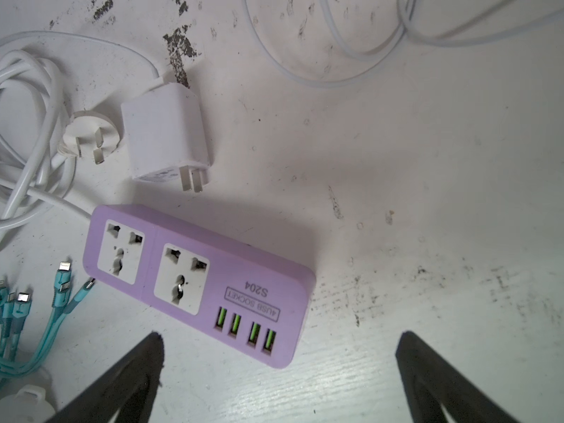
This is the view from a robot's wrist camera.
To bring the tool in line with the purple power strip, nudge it left.
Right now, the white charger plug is 136 mm from the gripper tips.
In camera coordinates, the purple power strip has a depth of 143 mm.
